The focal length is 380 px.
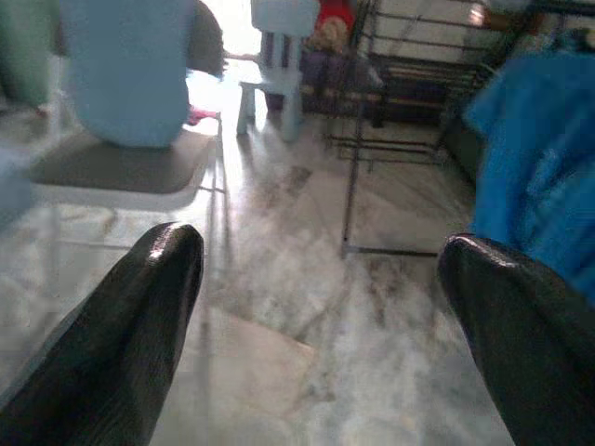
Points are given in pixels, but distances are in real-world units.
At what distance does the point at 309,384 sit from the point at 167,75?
0.822m

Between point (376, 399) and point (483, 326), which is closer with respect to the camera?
point (483, 326)

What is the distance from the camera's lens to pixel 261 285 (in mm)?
1181

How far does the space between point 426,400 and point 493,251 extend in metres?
1.001

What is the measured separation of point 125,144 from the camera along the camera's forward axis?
939mm

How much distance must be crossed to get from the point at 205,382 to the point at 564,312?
0.974 m

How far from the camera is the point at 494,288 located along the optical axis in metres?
0.079

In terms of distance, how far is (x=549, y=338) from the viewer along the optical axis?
64mm

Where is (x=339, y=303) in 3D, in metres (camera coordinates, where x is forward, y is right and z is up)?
(1.158, 0.113, -0.241)

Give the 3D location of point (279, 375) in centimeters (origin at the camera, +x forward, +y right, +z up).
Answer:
(95.4, -5.9, -38.1)

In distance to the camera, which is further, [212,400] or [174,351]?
[212,400]

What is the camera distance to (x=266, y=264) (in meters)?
1.252

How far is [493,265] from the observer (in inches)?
3.16

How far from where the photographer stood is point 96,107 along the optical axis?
0.901m

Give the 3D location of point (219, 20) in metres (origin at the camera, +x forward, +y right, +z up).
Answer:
(0.930, -0.205, 0.502)

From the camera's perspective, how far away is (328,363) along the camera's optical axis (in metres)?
0.997

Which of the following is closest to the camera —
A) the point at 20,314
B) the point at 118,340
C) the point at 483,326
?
the point at 118,340

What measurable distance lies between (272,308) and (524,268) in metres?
1.073

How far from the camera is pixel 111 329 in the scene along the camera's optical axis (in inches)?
2.38

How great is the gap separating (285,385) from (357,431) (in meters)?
0.196

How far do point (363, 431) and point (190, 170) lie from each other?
0.724m

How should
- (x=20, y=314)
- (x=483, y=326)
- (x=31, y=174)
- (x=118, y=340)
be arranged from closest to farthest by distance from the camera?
(x=118, y=340) → (x=483, y=326) → (x=31, y=174) → (x=20, y=314)

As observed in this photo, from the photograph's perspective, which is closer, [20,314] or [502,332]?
[502,332]
